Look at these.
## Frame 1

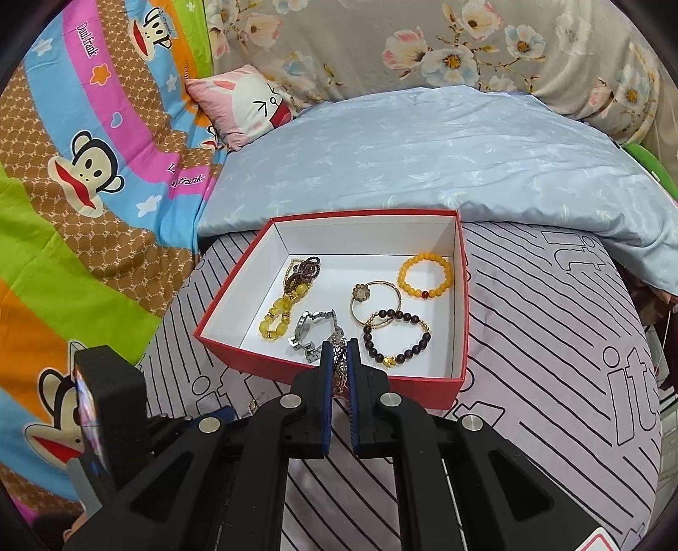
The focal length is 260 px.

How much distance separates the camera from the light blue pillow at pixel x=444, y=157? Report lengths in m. 0.400 m
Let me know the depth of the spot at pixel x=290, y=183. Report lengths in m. 0.441 m
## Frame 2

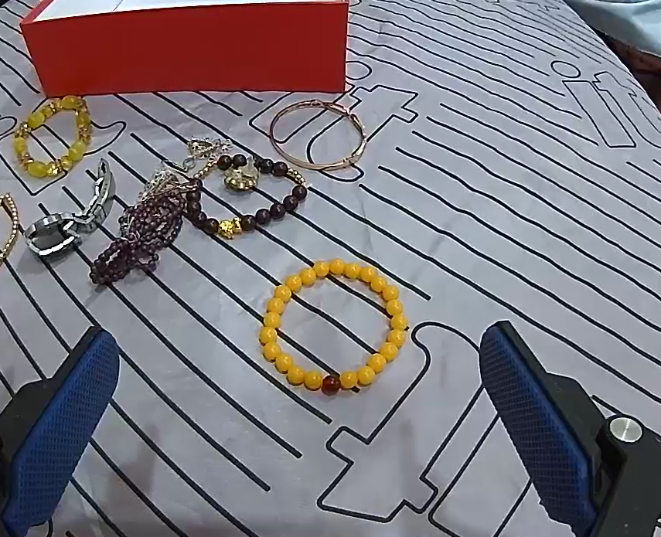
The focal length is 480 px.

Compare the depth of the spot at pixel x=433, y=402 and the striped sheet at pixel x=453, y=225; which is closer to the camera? the spot at pixel x=433, y=402
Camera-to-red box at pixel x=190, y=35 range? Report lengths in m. 0.261 m
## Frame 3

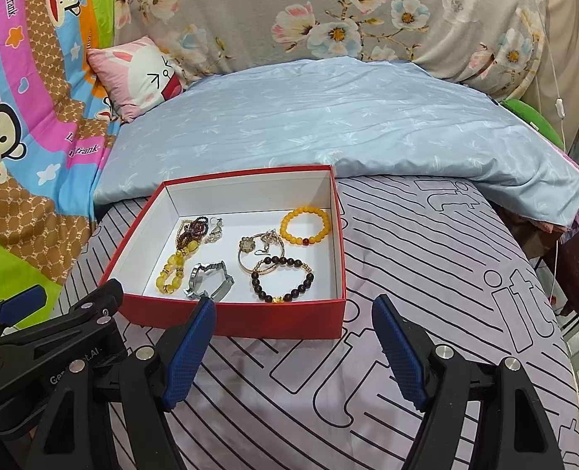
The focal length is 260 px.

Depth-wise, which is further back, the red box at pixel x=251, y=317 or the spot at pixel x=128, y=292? the spot at pixel x=128, y=292
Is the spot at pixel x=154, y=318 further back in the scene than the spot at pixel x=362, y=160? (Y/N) N
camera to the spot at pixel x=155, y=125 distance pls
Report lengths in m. 0.602 m
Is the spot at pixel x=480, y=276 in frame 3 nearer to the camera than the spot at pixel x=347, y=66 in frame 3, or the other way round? the spot at pixel x=480, y=276 in frame 3
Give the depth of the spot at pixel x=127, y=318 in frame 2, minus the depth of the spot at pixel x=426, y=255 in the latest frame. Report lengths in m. -0.053 m
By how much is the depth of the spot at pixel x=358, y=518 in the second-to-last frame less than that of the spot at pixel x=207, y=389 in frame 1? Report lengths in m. 0.081 m
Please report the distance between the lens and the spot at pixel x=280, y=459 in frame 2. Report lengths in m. 0.176 m
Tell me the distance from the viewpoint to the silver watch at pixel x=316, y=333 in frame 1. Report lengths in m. 0.264 m
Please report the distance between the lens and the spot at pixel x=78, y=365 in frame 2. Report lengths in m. 0.092 m
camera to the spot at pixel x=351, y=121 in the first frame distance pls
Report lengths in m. 0.672 m
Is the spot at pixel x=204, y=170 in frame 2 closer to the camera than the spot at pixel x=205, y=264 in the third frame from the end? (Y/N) Y
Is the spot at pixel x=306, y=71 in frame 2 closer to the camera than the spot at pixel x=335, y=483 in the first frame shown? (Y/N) N
